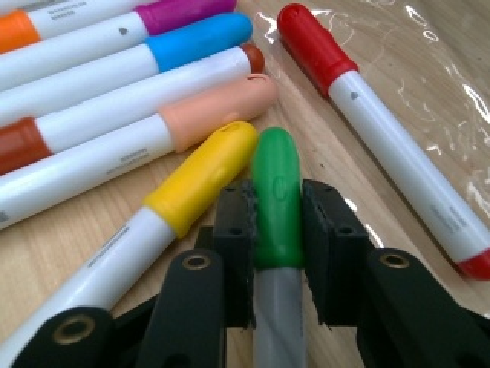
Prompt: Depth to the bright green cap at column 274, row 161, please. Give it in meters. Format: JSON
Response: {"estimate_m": 0.093}

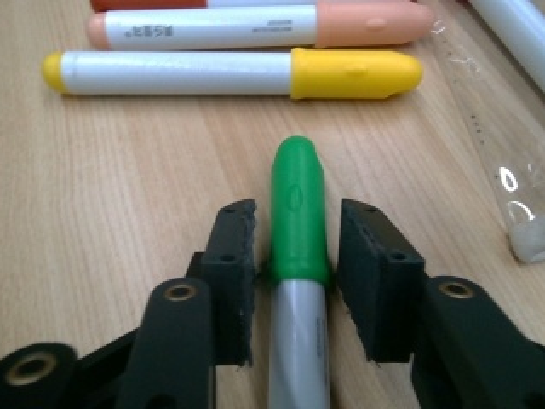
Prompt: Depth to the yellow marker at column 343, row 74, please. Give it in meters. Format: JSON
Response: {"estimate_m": 0.132}

